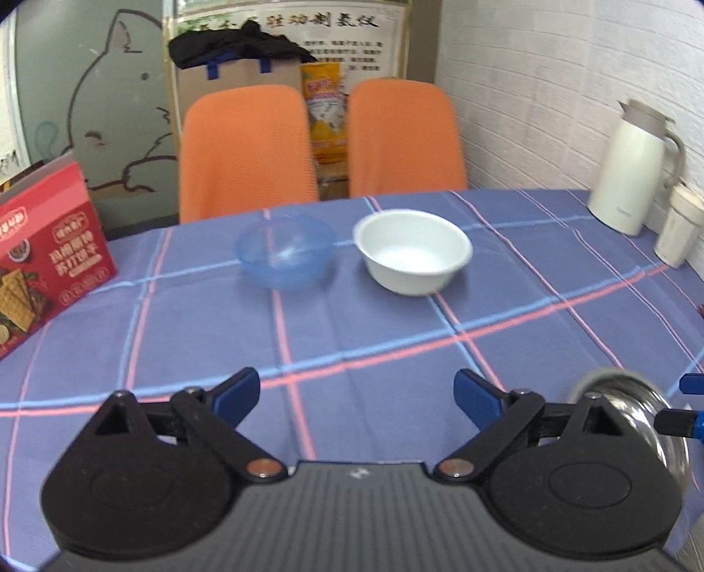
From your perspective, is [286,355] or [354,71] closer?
[286,355]

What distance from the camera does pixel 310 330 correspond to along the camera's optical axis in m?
0.28

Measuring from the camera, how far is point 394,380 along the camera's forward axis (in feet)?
0.82

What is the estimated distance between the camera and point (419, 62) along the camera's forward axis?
1.12m

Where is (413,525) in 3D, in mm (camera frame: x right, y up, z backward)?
(8, -38, -43)

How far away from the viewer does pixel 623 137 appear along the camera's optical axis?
401 mm

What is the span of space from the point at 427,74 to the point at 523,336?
1318 millimetres

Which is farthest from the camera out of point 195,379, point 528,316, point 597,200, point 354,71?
point 354,71

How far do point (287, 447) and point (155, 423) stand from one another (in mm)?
142

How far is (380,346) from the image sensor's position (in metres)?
0.27

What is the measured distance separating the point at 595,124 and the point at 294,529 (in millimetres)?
883

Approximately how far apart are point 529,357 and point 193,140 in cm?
85.4

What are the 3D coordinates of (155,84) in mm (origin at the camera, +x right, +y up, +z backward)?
(-819, 813, -894)

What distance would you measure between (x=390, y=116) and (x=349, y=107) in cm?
11.8

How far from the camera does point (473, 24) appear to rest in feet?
2.70

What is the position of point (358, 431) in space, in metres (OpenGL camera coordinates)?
(-0.004, -0.098, -0.215)

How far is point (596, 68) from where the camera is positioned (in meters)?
0.48

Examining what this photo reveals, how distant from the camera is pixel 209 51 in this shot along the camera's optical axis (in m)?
0.75

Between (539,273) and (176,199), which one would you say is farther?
(176,199)

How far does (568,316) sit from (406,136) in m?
0.74

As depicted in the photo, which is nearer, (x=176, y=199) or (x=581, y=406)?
(x=581, y=406)

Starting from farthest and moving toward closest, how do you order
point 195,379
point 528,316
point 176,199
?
point 176,199 → point 528,316 → point 195,379

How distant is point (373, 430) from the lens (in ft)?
0.71
